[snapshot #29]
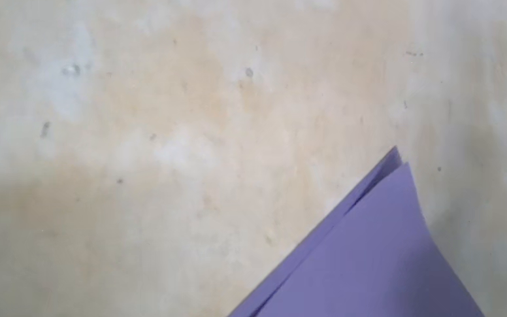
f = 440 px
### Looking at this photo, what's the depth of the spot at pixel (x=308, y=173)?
Roughly 12.3 cm

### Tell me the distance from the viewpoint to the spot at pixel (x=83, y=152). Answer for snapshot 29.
Roughly 8.6 cm

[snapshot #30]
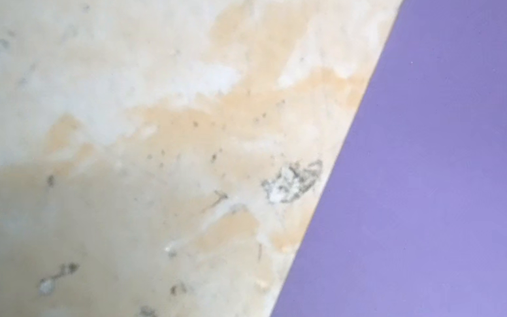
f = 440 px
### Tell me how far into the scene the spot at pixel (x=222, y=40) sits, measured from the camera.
Roughly 9.6 cm

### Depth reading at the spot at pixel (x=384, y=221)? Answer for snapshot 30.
Roughly 10.3 cm

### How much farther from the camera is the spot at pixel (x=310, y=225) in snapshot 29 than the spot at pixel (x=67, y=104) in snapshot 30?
3.6 cm

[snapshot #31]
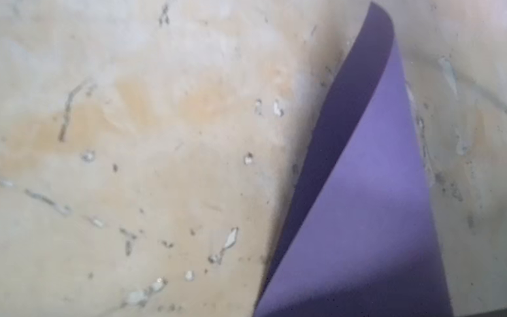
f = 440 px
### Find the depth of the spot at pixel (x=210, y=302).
Roughly 9.7 cm

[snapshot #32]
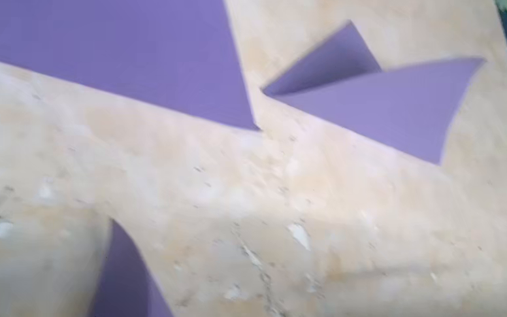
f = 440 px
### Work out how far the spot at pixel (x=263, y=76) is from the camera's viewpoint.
Roughly 30.7 cm

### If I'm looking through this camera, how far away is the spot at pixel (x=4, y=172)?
Roughly 18.7 cm

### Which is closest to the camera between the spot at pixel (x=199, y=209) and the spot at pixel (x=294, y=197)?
The spot at pixel (x=199, y=209)

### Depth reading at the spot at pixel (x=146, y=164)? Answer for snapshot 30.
Roughly 8.8 cm

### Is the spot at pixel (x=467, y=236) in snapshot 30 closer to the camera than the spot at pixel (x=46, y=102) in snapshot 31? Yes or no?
No

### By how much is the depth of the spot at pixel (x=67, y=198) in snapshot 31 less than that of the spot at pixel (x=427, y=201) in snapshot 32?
29.7 cm

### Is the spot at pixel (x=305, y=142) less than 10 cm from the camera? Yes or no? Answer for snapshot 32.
No

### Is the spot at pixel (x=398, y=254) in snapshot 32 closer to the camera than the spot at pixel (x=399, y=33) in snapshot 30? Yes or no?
No

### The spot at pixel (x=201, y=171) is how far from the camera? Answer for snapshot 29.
Roughly 10.2 cm

